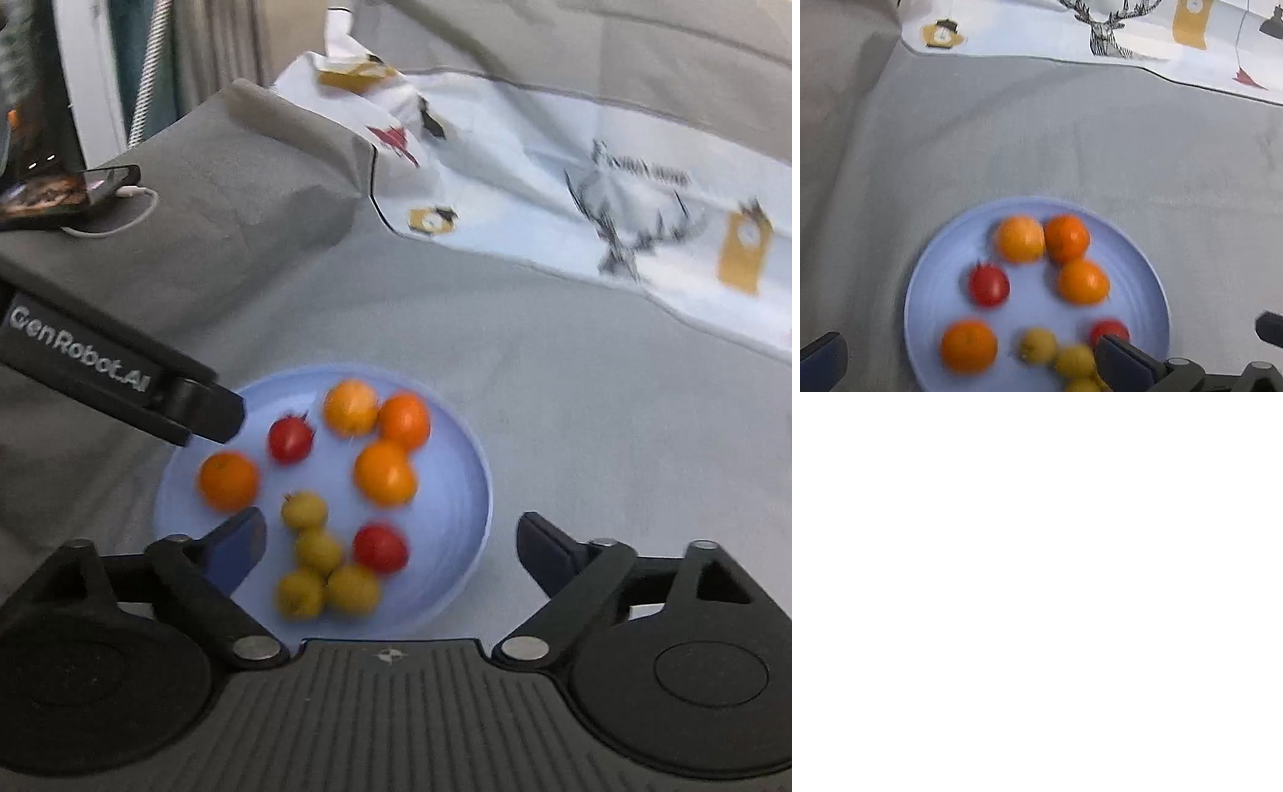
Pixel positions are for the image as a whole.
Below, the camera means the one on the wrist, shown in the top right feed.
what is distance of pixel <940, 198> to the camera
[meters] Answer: Maybe 0.323 m.
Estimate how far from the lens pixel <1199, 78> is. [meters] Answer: It's roughly 0.516 m from the lens.
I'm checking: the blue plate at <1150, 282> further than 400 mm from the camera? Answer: No.
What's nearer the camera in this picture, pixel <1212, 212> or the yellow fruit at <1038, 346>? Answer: The yellow fruit at <1038, 346>, I think.
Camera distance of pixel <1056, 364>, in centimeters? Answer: 25.1 cm from the camera.
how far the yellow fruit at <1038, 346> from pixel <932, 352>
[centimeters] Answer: Roughly 7.3 cm in a straight line.
